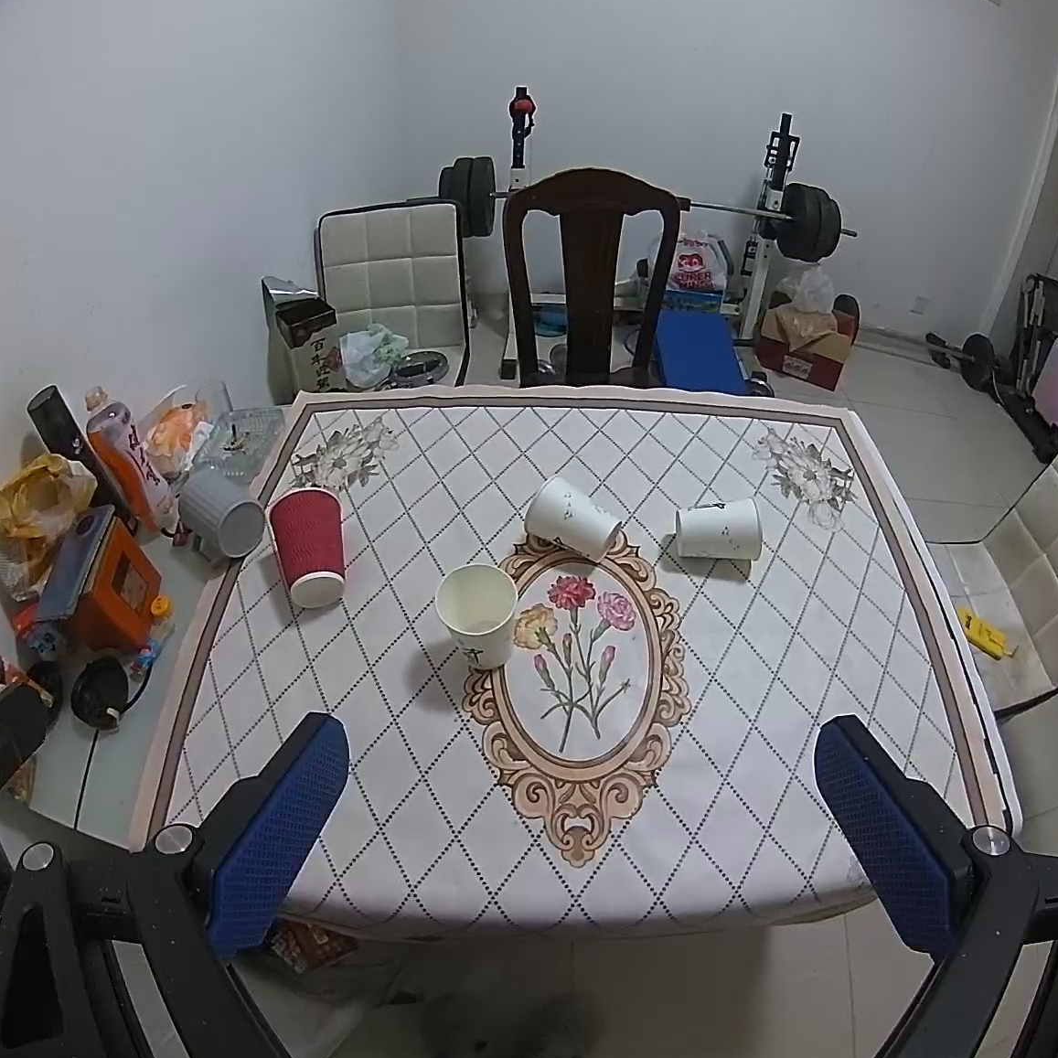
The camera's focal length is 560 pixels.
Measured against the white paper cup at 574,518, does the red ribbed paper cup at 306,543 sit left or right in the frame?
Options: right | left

left

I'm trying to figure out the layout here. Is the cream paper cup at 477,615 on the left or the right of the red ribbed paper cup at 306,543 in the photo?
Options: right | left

right

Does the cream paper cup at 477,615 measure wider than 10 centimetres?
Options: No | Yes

No

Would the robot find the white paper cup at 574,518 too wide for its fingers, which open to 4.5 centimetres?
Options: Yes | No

Yes

